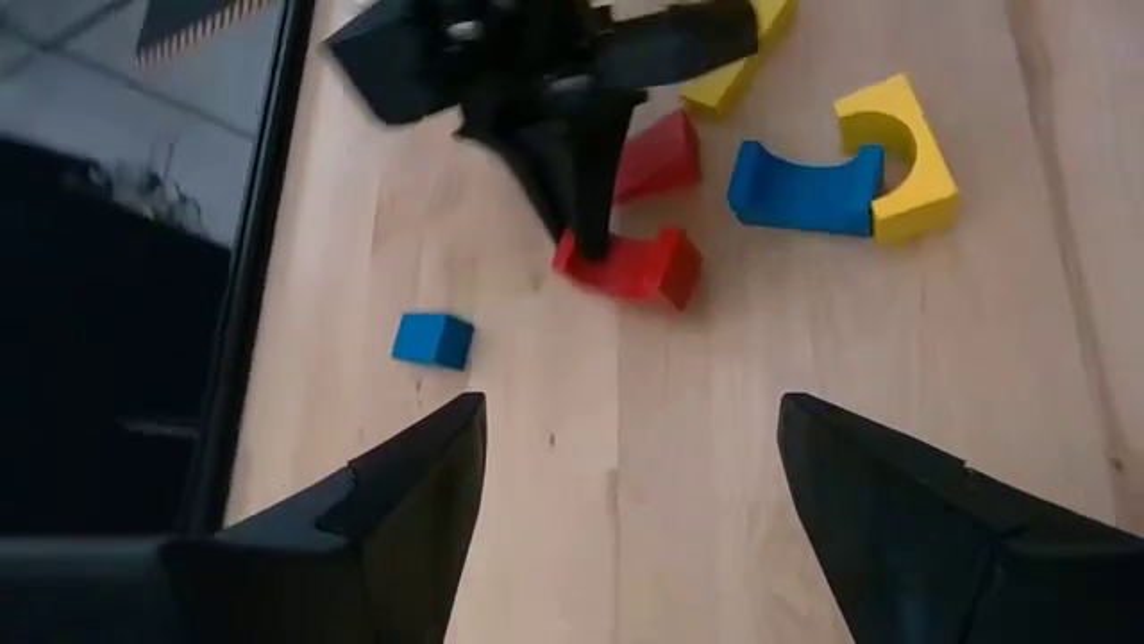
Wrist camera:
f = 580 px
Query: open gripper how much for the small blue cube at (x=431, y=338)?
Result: 0.030 m
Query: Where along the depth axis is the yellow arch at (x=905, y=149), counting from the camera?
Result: 0.245 m
